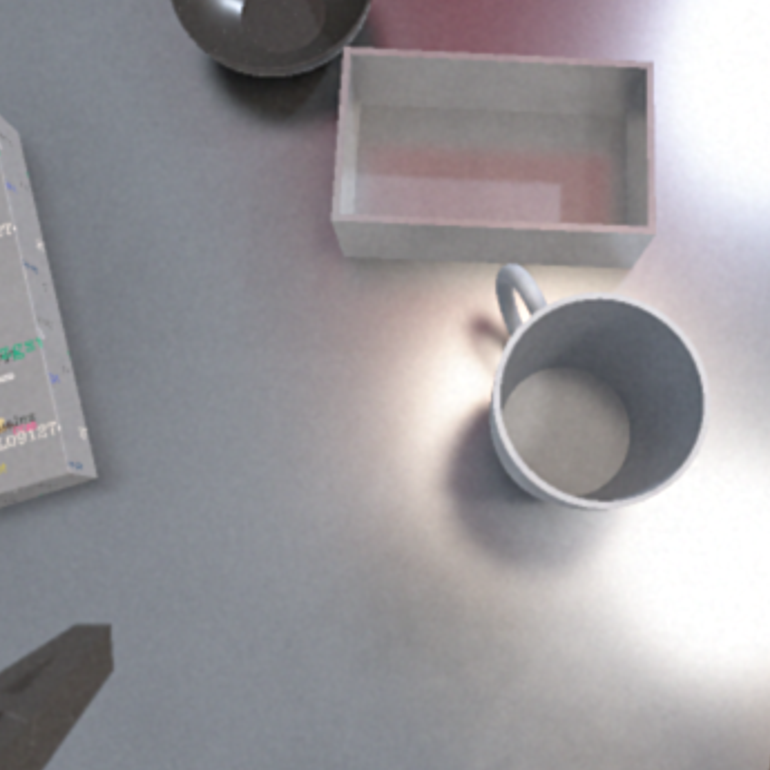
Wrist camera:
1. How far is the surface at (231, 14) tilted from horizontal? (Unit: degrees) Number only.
30
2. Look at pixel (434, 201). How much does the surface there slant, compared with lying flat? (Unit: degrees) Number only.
0
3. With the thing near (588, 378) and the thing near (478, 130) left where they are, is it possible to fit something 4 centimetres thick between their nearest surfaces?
No
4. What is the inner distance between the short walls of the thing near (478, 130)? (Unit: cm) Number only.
17
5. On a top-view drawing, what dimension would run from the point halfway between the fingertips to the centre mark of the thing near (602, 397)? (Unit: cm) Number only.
10
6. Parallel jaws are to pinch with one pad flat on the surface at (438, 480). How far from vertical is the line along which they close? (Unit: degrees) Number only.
0
